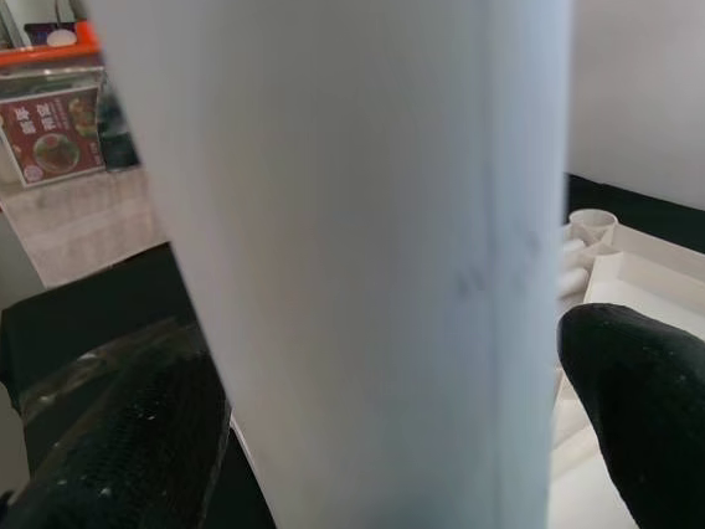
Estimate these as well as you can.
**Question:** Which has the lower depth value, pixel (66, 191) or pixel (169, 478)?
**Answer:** pixel (169, 478)

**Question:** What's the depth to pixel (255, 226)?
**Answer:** about 62 millimeters

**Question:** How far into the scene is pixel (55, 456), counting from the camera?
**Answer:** about 62 millimeters

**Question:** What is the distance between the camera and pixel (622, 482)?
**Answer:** about 78 millimeters

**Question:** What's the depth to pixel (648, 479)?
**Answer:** about 70 millimeters

